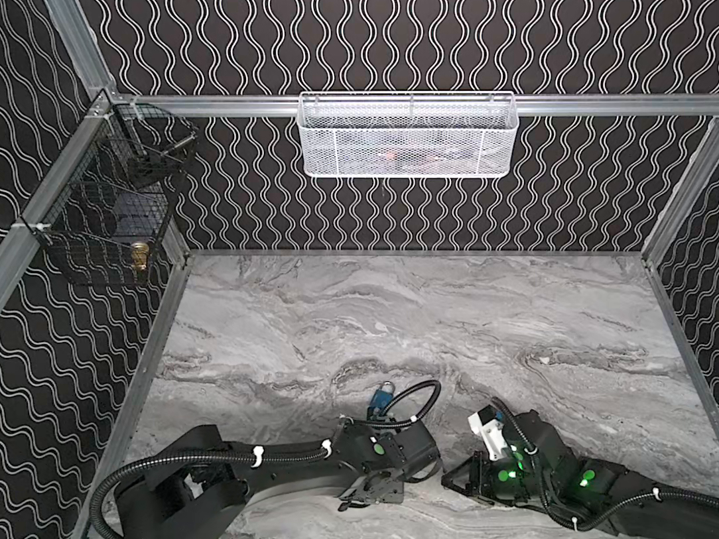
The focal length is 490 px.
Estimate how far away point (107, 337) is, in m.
0.96
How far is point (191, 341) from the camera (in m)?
1.07
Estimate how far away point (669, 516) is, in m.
0.53
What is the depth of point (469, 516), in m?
0.84
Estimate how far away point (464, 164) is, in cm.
91.1
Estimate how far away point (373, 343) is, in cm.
105.8
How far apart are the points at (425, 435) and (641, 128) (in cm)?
77.9
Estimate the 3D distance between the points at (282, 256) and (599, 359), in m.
0.76
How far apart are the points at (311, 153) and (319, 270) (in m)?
0.36
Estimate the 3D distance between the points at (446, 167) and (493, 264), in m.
0.36
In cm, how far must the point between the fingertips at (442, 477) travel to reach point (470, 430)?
9.2
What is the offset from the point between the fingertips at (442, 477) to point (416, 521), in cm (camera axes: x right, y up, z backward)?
-4.1, -8.4, -2.8
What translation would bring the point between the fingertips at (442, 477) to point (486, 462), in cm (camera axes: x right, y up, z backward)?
5.7, 4.9, 7.5
